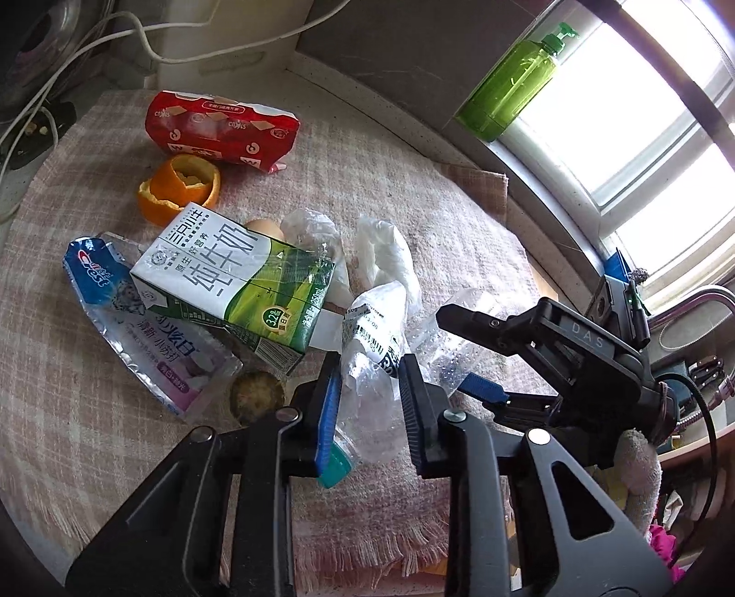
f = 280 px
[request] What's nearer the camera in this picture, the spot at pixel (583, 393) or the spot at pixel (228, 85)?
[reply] spot at pixel (583, 393)
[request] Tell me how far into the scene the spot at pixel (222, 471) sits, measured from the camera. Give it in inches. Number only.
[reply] 2.3
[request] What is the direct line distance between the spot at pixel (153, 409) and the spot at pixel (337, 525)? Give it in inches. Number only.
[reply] 5.5
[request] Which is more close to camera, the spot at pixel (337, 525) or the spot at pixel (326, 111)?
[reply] spot at pixel (337, 525)
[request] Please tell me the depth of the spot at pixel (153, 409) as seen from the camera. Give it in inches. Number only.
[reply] 5.1
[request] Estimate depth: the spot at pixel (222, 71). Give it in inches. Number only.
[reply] 11.7
